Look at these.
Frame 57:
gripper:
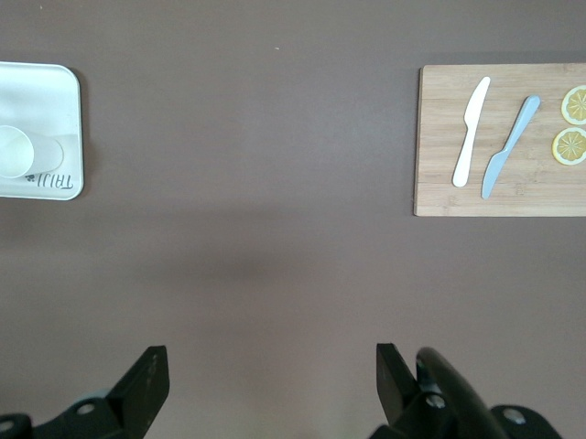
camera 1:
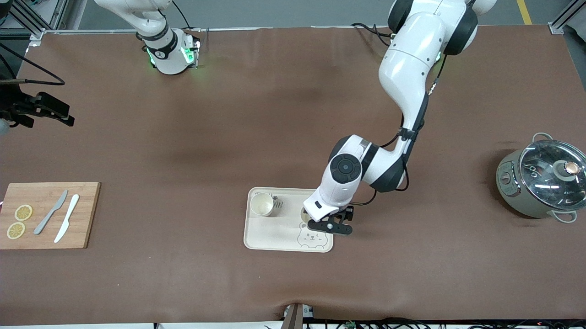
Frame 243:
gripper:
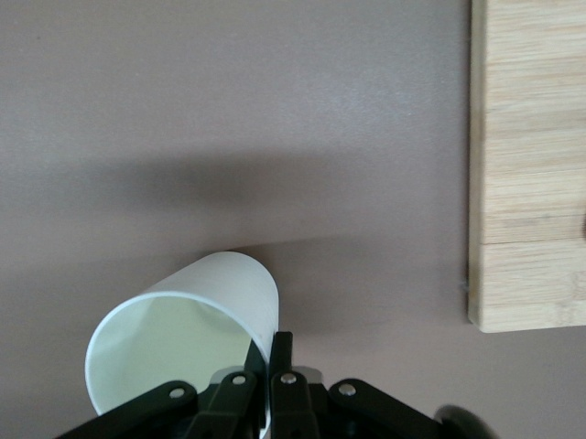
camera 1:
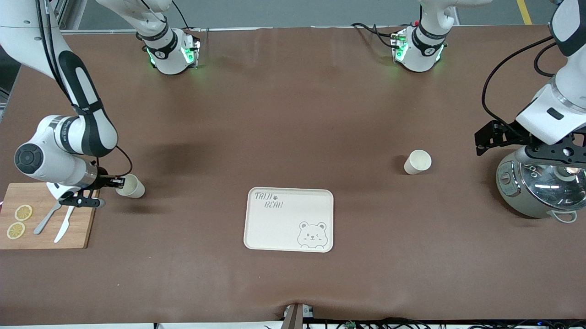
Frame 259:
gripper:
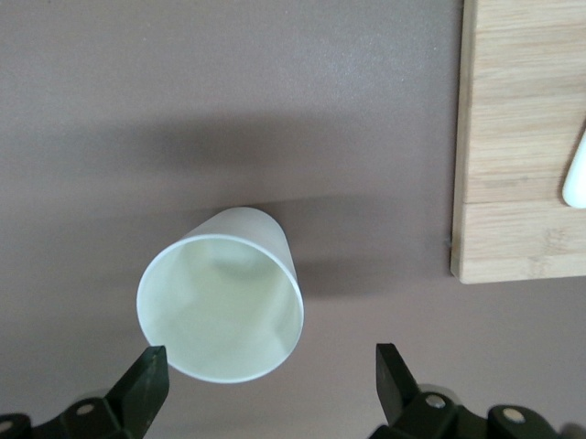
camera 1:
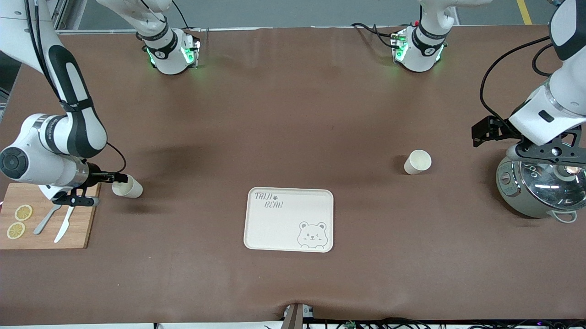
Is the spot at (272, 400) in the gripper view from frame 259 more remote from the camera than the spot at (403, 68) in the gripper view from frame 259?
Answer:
Yes
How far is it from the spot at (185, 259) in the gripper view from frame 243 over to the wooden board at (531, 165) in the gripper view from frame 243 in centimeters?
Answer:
19.8
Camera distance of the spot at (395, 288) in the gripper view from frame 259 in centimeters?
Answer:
24.5
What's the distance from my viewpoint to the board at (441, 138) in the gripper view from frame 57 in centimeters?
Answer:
56.6
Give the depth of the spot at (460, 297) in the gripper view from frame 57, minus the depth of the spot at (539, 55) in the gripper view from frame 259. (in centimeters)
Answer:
43.2
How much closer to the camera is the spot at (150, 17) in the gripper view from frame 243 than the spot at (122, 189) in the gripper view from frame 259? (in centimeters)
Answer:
4.2
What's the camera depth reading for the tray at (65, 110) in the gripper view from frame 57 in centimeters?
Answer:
58.4
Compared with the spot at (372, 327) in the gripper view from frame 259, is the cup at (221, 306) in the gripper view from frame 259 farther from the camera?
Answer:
No
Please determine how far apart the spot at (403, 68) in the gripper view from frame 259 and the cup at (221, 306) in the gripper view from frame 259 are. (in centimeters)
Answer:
17.5
